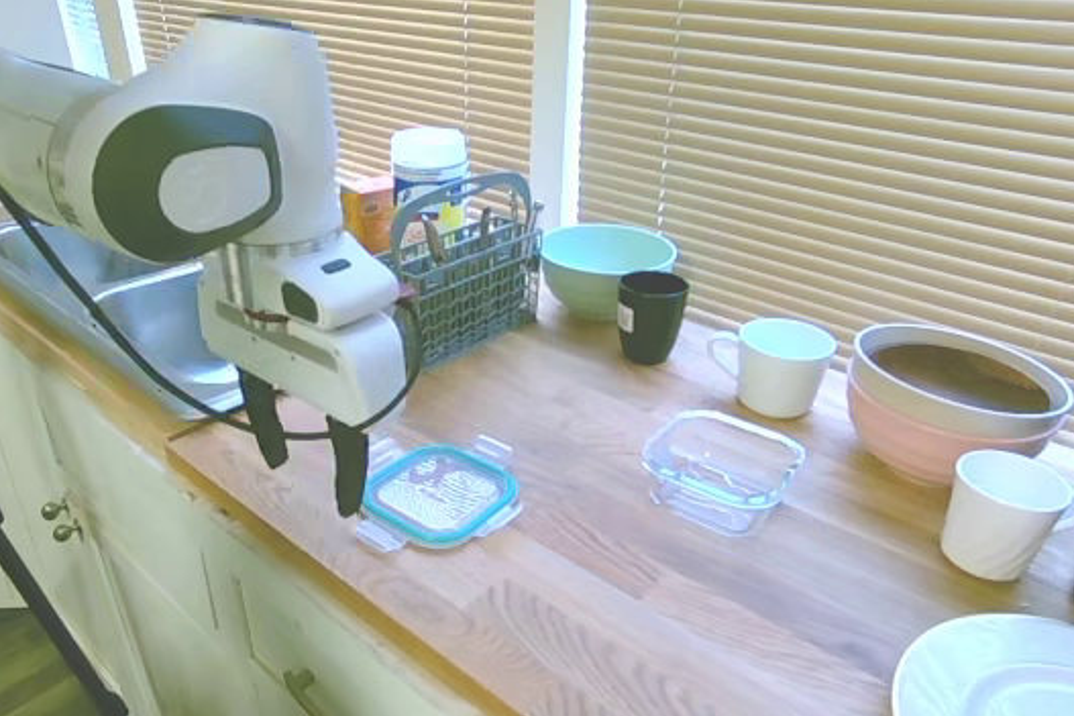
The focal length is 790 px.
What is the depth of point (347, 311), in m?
0.501
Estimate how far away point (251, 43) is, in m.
0.452
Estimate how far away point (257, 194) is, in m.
0.454
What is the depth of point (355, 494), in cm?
62.6
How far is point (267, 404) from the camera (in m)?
0.642
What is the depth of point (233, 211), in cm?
44.6
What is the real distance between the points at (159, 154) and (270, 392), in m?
0.263
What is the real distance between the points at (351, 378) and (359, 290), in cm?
5.9
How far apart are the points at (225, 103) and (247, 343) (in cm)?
20.6
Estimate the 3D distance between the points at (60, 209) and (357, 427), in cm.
23.7
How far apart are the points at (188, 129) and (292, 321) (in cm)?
15.0
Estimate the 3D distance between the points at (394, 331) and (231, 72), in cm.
18.3
